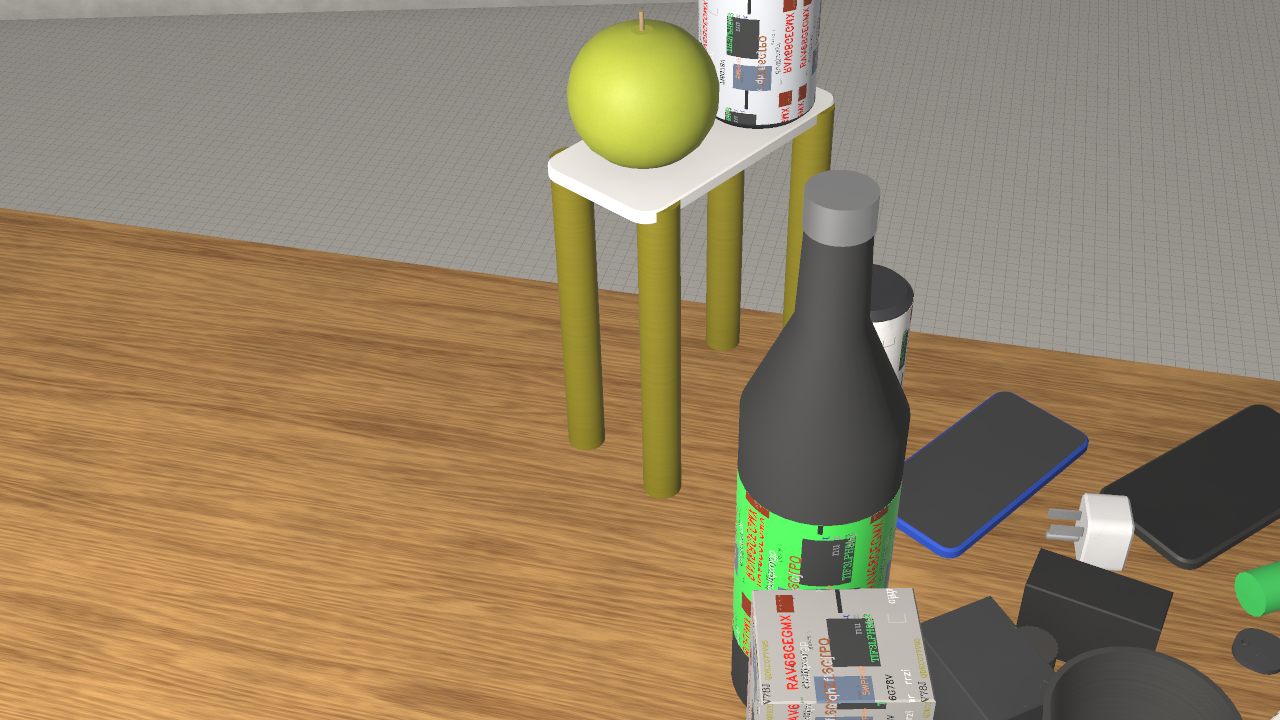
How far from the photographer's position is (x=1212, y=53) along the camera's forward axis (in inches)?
116.83

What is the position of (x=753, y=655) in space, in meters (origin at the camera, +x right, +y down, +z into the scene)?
(0.051, 0.132, 0.641)

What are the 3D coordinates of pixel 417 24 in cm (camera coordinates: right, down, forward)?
(-48.7, -73.4, 314.4)

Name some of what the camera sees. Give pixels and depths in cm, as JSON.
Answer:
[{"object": "bottle", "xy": [820, 424], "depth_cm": 60.8}, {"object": "box", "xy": [1091, 606], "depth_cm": 73.0}]

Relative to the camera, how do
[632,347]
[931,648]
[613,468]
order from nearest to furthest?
[931,648] → [613,468] → [632,347]

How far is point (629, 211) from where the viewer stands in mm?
736

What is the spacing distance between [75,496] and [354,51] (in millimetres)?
2314

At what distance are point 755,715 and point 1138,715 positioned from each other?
7.43 inches

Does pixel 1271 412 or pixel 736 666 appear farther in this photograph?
pixel 1271 412

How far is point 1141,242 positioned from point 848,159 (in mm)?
547

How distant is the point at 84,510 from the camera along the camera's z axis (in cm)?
86.5

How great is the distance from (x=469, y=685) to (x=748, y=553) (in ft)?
0.599

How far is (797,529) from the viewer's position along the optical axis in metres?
0.640

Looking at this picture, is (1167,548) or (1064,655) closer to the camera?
(1064,655)

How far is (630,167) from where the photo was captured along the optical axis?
75.0 centimetres

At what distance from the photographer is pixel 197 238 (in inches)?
42.84

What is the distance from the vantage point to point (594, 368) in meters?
0.859

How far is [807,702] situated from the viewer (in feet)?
1.956
